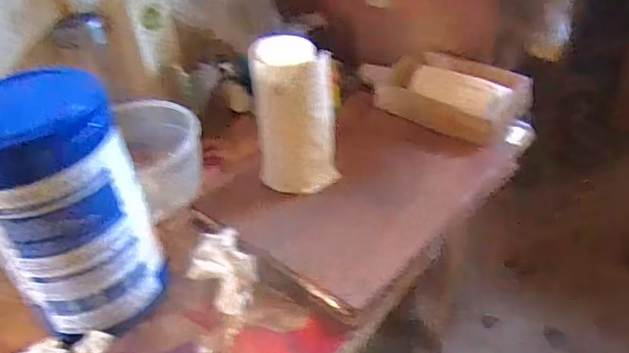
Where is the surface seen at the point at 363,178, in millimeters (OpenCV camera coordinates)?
(55, 2, 618)

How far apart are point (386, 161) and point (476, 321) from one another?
22.56 inches

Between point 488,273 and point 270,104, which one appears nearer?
point 270,104

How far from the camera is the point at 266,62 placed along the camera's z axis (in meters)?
0.522

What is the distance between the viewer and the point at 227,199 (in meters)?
0.612

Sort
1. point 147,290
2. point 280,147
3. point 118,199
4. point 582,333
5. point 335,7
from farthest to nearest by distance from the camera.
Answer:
point 582,333
point 335,7
point 280,147
point 147,290
point 118,199

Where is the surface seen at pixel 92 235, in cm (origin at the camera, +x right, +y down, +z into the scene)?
(-18.3, 4.8, 44.7)

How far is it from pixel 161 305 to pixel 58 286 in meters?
0.102

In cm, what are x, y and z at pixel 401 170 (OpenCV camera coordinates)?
(9.9, -0.7, 61.5)

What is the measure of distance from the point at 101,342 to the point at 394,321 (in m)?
0.651

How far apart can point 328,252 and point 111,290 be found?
0.197m

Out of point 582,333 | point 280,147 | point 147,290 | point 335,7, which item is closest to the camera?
point 147,290

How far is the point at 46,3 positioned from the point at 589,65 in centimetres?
160.5

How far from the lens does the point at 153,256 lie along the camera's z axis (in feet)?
1.694

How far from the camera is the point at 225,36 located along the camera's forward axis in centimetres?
77.5

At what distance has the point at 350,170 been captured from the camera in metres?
0.635

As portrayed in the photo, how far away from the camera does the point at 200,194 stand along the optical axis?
2.083 feet

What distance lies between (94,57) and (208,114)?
0.548ft

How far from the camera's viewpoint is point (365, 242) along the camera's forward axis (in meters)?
0.521

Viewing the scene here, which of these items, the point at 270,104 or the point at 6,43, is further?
the point at 6,43

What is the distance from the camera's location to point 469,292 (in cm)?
109.7

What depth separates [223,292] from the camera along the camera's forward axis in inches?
19.40
